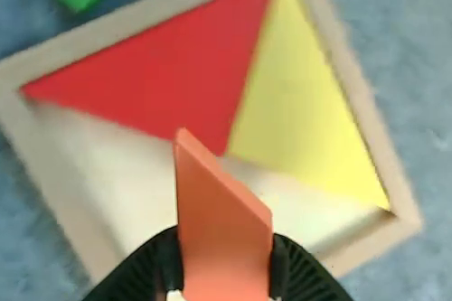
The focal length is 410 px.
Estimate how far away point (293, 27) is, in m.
0.149
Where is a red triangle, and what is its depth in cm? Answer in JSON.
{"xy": [168, 76], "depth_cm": 14.1}
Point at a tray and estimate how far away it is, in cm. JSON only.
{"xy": [4, 103], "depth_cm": 13.1}
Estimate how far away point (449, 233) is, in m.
0.181
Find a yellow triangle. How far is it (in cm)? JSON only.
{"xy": [298, 122], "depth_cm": 15.2}
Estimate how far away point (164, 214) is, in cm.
15.2
